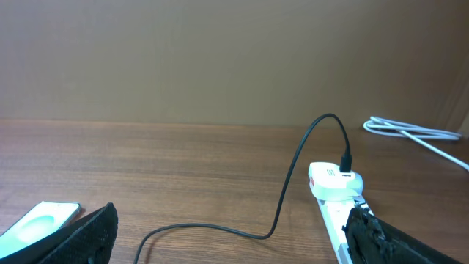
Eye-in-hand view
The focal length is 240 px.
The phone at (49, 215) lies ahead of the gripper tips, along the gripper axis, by 17.8 cm.
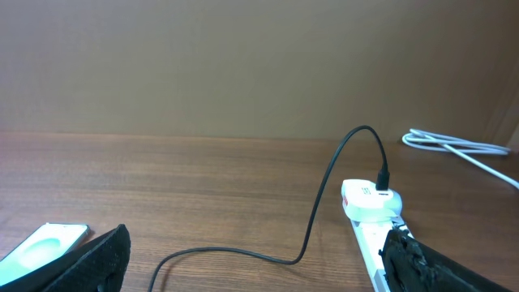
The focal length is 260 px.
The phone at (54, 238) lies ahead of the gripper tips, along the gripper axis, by 17.8 cm.
